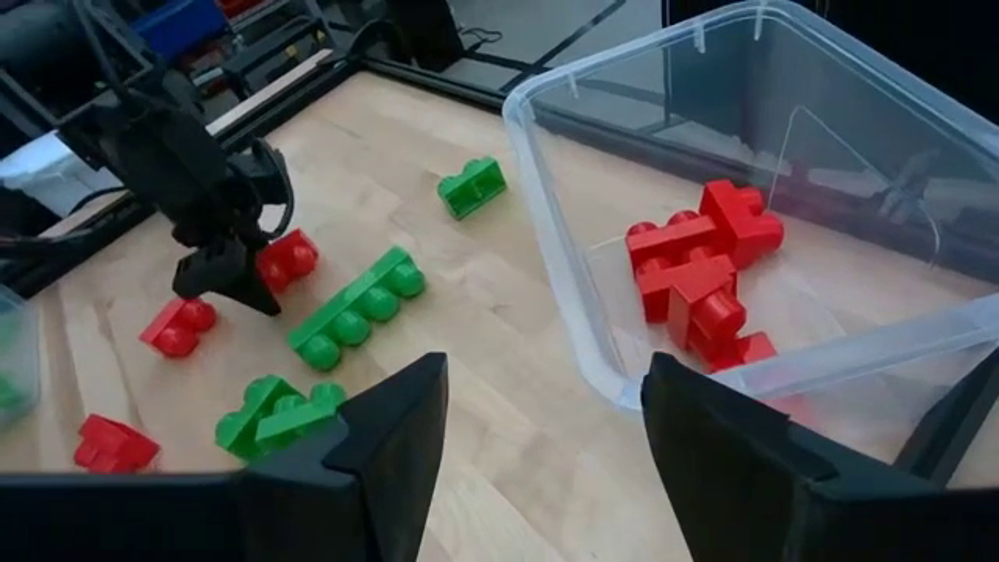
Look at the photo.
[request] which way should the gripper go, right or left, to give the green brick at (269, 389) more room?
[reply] right
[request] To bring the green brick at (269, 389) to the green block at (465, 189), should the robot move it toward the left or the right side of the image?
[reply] right
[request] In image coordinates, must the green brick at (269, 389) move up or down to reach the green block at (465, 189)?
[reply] up
